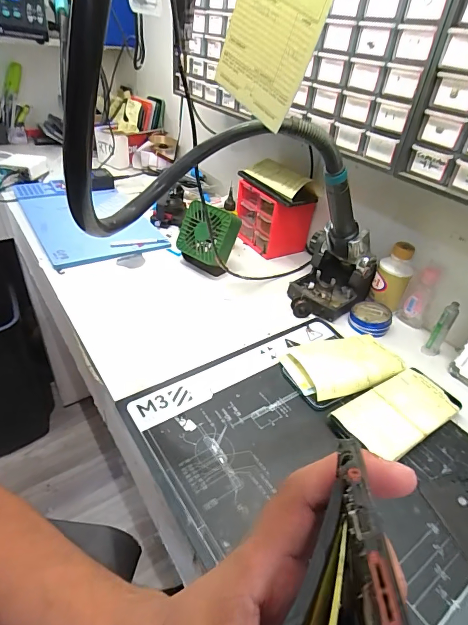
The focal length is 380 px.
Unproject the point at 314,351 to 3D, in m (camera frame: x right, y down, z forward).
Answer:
(0.113, 0.055, 0.530)

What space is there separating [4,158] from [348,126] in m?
0.908

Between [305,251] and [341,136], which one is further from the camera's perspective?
[305,251]

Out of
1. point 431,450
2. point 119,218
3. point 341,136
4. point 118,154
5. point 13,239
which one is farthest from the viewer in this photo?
point 118,154

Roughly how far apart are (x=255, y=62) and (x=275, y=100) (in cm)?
4.0

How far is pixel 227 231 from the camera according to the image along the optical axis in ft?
2.037

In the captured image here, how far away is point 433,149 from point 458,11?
11.9 cm

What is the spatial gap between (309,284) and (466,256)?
0.235m

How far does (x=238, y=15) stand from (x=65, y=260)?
0.465 metres

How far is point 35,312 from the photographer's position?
1.062 meters

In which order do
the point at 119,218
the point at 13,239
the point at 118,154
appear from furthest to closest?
the point at 118,154 > the point at 13,239 > the point at 119,218

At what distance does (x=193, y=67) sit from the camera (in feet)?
2.311

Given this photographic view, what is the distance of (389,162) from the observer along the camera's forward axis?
45.7 centimetres

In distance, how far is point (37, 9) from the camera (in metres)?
0.793

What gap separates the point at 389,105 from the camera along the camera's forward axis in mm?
434

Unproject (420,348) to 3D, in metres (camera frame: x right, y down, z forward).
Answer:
(0.280, 0.054, 0.566)

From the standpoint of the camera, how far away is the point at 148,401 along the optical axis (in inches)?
17.44

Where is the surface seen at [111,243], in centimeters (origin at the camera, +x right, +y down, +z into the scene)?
(-22.6, -12.6, 69.3)

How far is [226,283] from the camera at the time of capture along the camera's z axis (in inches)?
26.34

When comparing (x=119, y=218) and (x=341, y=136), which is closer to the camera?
(x=119, y=218)

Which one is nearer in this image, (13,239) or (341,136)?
(341,136)

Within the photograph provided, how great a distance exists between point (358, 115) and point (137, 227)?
44.7 cm

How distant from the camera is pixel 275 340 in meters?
0.545
